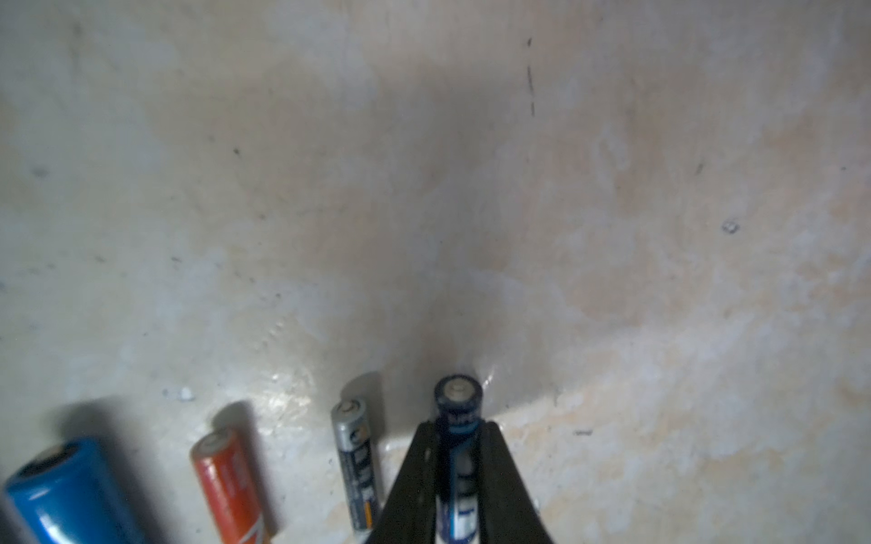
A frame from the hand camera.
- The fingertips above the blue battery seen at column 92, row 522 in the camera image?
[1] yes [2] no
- [1] yes
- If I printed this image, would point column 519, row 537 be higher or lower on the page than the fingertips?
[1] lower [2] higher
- [1] lower
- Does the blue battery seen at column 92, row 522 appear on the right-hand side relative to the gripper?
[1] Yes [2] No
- [2] No
